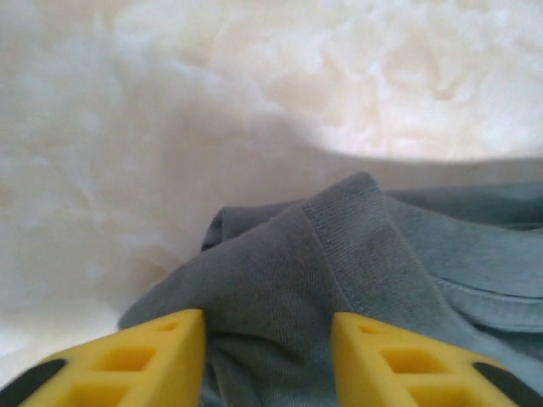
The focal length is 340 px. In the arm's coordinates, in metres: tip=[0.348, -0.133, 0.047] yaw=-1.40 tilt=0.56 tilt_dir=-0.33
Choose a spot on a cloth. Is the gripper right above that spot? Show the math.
Cloth: at (438, 263)
Spot straight below the gripper: (268, 328)
Offset right in the picture ≈ 0.061 m
Offset up in the picture ≈ 0.016 m
Picture right, in the arm's axes = (cos(yaw), sin(yaw)) = (cos(-1.40), sin(-1.40)) = (0.170, -0.985)
Picture up, in the arm's axes = (-sin(yaw), cos(yaw)) = (0.985, 0.170)
Move = offset right × picture right + offset up × picture up = 0.061 × (0.170, -0.985) + 0.016 × (0.985, 0.170) = (0.026, -0.057) m
Target = tip + move = (0.348, -0.133) + (0.026, -0.057) = (0.374, -0.190) m
Length of the move = √(0.026² + (-0.057)²) = 0.063 m
Lined up (within 0.02 m)? 0.063 ≥ 0.02, so no
